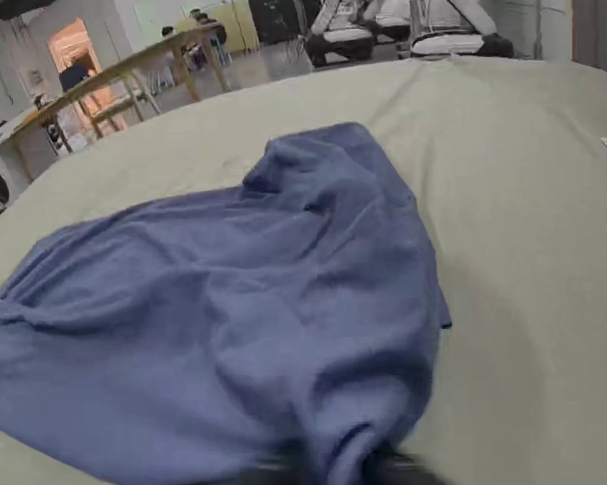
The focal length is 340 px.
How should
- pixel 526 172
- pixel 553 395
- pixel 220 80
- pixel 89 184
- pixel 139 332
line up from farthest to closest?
pixel 220 80 → pixel 89 184 → pixel 526 172 → pixel 139 332 → pixel 553 395

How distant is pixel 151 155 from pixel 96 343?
543mm

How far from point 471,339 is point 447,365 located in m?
0.02

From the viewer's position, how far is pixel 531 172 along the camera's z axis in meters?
0.31

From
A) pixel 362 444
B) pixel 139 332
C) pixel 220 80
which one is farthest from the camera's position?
pixel 220 80

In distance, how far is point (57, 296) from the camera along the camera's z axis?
0.33 metres

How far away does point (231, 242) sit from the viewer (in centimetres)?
29.4

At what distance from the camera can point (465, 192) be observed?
0.989 ft

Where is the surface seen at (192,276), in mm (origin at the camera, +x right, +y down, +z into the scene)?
(-82, 23, 246)

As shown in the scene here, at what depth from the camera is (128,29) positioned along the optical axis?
5.55 m

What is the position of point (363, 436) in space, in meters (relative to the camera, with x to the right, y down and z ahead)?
(0.021, 0.071, 0.110)

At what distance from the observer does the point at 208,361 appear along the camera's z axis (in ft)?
0.55

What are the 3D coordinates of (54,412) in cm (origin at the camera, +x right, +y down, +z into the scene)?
(-20.6, 12.5, 20.8)

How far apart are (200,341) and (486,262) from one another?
206mm

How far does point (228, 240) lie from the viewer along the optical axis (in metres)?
0.30

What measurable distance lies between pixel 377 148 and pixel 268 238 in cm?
17.2

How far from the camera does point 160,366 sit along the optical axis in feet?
0.71

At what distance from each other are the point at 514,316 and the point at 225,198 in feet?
1.02

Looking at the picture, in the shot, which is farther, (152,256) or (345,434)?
(152,256)

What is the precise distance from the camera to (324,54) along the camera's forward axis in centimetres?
334.6

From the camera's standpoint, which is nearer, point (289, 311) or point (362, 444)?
point (362, 444)

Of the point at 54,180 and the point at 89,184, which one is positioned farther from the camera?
the point at 54,180

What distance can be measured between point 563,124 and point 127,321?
0.58 metres
